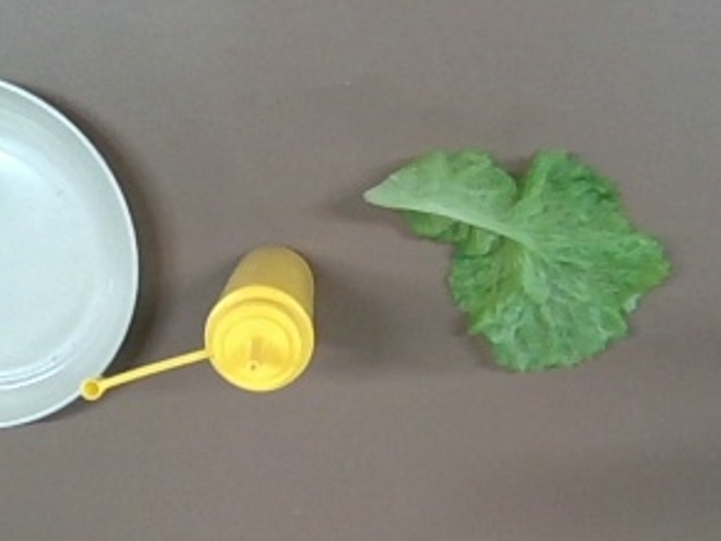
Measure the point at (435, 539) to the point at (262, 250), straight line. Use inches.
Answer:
8.2 inches
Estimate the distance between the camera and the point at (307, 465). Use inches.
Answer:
22.7 inches
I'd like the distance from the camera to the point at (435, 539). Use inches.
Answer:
22.9 inches
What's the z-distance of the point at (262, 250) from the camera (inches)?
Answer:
21.6 inches
